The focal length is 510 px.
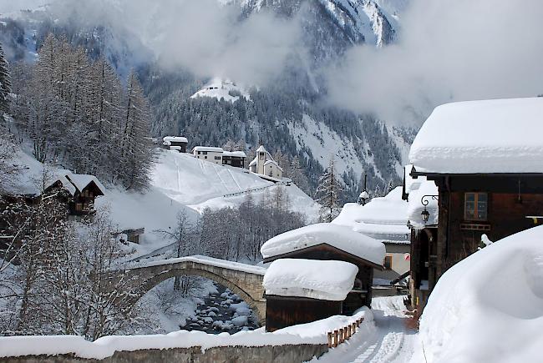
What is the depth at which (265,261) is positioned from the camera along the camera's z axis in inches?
1037

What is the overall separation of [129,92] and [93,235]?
133 ft

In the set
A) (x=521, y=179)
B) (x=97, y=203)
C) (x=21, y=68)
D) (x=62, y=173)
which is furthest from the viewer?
(x=21, y=68)

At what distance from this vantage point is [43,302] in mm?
24203

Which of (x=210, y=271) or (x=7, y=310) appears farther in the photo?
(x=210, y=271)

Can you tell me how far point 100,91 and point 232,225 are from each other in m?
24.3

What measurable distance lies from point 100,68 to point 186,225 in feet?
76.3

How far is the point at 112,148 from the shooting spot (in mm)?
63500

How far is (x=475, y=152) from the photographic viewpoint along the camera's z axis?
657 inches

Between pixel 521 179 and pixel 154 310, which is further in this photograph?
pixel 154 310

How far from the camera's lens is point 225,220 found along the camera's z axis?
228 feet

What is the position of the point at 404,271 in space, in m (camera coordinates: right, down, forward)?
(9.90, 6.70, 38.19)

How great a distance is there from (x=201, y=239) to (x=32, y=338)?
174ft

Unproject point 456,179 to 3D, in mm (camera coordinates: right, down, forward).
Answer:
(6413, -58, 17812)

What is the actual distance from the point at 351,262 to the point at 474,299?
22.1 m

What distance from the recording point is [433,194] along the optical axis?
78.0 ft

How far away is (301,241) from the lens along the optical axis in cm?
2559

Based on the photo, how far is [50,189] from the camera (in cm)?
4009

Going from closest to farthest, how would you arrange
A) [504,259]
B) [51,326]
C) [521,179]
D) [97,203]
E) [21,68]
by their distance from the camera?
[504,259]
[521,179]
[51,326]
[97,203]
[21,68]

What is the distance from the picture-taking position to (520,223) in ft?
56.2

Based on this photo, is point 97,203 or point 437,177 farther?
point 97,203

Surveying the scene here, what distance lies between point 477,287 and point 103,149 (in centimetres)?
6179

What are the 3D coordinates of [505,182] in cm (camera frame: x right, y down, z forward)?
(784, 3, 1719)
